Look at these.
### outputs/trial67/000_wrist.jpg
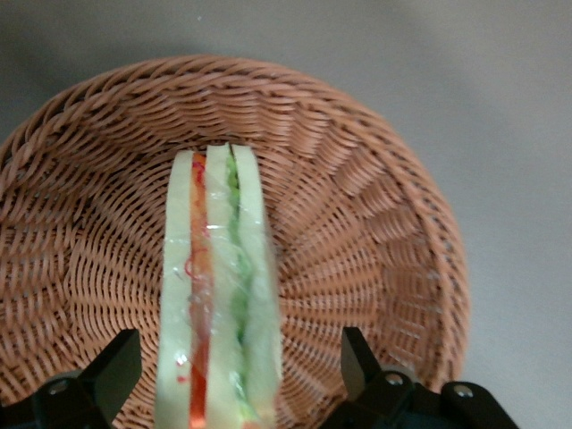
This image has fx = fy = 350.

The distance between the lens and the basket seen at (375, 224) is 0.223 m.
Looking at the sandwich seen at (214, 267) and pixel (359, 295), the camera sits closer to the sandwich seen at (214, 267).
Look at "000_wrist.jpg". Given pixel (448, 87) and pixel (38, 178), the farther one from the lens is pixel (448, 87).
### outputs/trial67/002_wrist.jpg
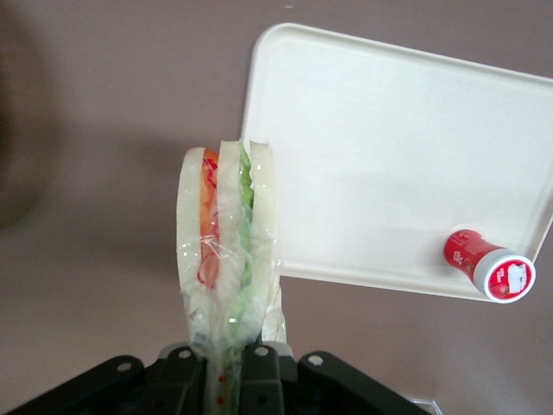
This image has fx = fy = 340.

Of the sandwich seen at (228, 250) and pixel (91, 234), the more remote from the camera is pixel (91, 234).
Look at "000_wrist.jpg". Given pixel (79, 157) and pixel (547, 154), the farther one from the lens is pixel (547, 154).
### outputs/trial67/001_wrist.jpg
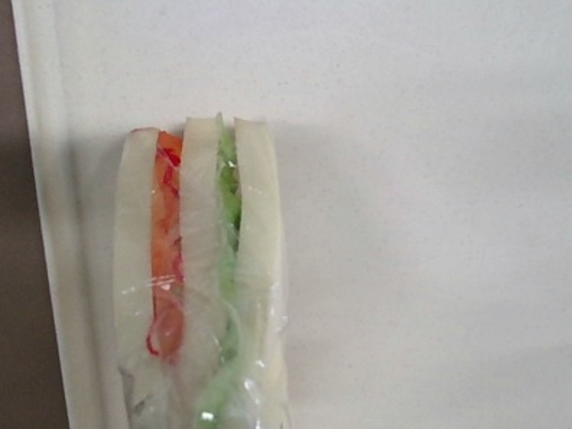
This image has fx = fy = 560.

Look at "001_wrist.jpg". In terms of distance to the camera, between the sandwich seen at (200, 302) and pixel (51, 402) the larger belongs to pixel (51, 402).
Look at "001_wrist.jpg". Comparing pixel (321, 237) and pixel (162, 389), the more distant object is pixel (321, 237).
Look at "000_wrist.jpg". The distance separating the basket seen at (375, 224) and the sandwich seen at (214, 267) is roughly 0.112 m.
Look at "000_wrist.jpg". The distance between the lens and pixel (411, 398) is 0.100 m.
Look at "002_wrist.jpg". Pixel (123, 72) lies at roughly 0.337 m from the camera.
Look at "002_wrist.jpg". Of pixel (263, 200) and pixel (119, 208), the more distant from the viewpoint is pixel (119, 208).
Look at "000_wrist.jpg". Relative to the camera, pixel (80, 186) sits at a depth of 0.215 m.
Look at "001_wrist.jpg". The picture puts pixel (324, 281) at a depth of 0.230 m.
